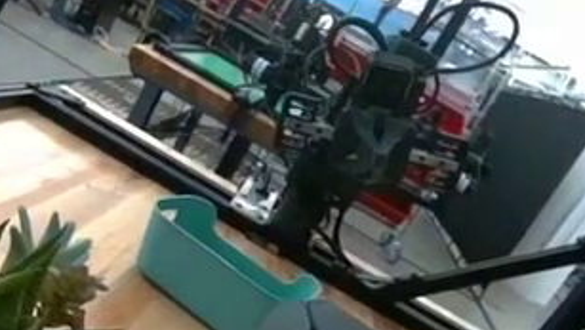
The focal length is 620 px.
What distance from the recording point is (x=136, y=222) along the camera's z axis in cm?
61.8

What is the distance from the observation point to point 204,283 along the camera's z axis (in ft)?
1.585

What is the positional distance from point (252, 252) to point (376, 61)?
0.856ft

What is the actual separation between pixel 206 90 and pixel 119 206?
3.894ft

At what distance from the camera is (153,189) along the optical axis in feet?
2.386

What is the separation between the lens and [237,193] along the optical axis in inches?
33.25

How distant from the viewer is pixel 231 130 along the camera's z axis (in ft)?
5.899

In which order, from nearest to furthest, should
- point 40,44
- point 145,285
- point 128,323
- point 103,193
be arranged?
1. point 128,323
2. point 145,285
3. point 103,193
4. point 40,44

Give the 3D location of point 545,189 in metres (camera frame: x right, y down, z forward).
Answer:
(1.995, 0.205, 5.001)

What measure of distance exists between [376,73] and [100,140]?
0.361 meters

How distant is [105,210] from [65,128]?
0.205m

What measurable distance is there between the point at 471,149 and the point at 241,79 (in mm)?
1581

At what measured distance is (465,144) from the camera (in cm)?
62.3

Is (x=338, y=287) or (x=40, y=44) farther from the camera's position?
(x=40, y=44)

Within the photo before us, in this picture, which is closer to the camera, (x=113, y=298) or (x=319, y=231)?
(x=113, y=298)

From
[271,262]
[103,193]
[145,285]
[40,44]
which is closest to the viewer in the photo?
[145,285]

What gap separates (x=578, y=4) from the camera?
5.054 meters

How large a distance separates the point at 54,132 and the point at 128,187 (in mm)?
123

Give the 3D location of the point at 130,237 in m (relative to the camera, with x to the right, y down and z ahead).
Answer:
(-0.155, 0.069, 0.577)

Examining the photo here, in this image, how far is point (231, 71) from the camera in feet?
7.513

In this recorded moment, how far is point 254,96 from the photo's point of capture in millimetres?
1834

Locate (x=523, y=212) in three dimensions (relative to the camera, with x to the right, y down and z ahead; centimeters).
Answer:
(183.5, 39.0, 503.2)
